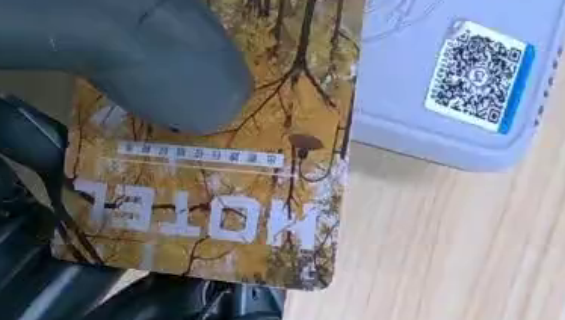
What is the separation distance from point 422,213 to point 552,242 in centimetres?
4.9

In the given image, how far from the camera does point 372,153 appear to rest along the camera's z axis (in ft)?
0.610

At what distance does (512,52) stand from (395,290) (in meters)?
0.075

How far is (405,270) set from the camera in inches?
7.77

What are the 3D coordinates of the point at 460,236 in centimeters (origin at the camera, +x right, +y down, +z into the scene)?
(5.3, 2.3, 20.2)

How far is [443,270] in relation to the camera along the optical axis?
20.2 cm

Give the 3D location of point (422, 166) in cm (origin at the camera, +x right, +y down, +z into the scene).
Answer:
(4.0, 0.2, 19.2)

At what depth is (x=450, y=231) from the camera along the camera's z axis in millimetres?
200

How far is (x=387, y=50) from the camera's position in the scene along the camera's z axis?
0.559 ft

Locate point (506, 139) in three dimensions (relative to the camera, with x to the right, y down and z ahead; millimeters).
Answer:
(62, -5, 189)

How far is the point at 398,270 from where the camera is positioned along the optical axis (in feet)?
0.645

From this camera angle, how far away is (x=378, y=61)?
0.558 feet

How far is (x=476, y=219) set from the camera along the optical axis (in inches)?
7.98

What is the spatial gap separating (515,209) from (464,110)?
4.3 cm

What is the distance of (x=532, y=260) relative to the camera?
0.213 metres
